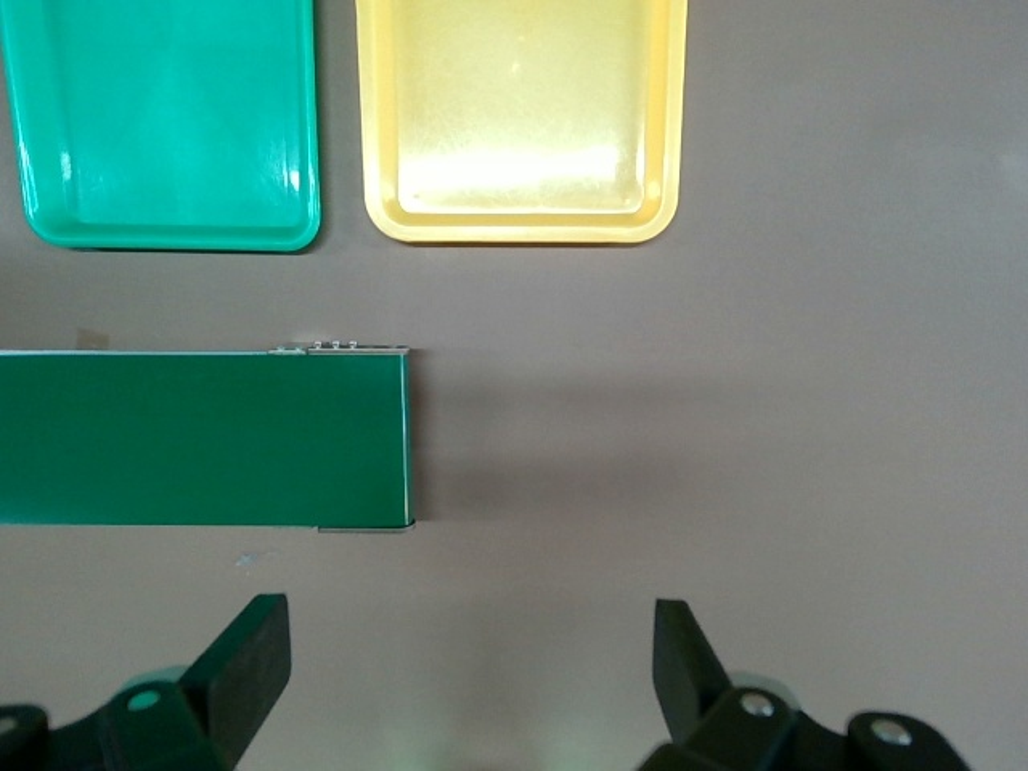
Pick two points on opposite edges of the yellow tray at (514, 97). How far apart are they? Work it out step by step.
Real size ≈ 26.6 cm
Opposite edges: (362, 122), (681, 122)
Apparent size = 681 − 362 = 319 px
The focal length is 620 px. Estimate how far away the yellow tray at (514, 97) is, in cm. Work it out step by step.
Distance from the camera = focal length × real size ÷ apparent size = 620 × 26.6 ÷ 319 = 51.7 cm
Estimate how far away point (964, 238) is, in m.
0.554
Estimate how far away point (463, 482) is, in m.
0.599
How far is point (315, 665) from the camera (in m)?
0.638
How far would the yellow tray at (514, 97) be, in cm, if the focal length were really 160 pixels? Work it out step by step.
Distance from the camera = focal length × real size ÷ apparent size = 160 × 26.6 ÷ 319 = 13.3 cm
